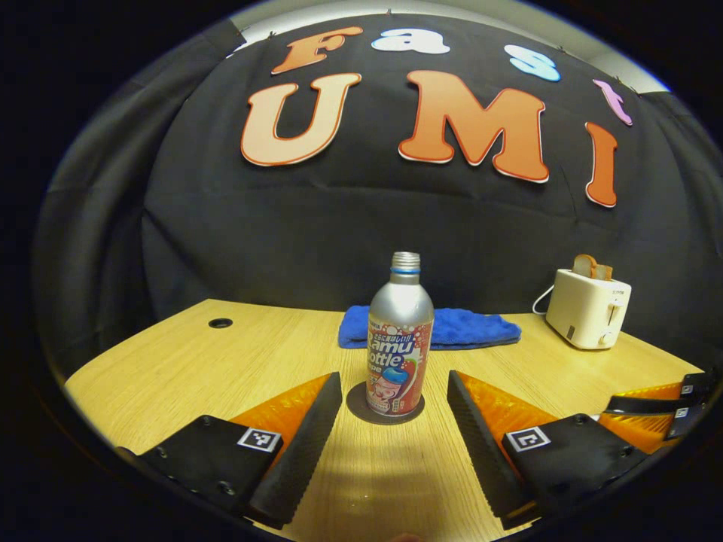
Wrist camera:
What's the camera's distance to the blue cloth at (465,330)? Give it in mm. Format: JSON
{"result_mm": 394}

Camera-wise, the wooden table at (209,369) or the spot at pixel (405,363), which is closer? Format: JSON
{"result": "spot at pixel (405,363)"}

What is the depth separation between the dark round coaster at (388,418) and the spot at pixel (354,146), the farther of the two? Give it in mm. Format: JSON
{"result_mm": 251}

